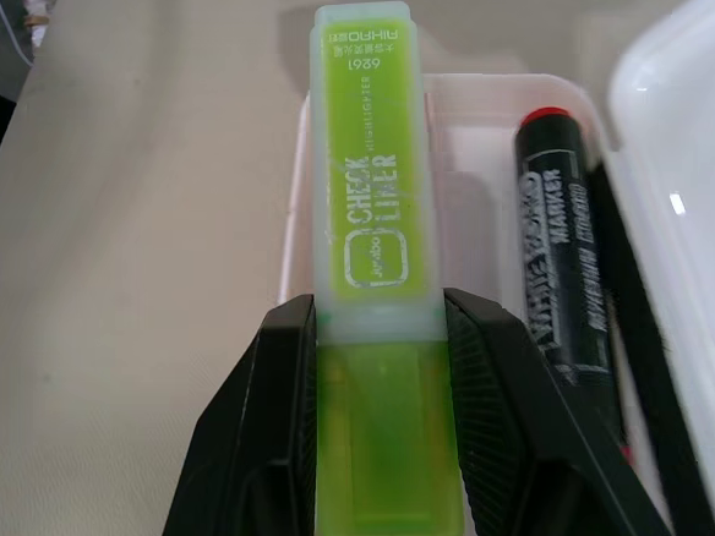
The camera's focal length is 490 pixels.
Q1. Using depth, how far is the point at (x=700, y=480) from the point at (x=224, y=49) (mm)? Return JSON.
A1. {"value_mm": 202}

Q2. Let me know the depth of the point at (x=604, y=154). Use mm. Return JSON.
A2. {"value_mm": 155}

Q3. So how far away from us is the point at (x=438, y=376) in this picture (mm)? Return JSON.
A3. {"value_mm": 87}

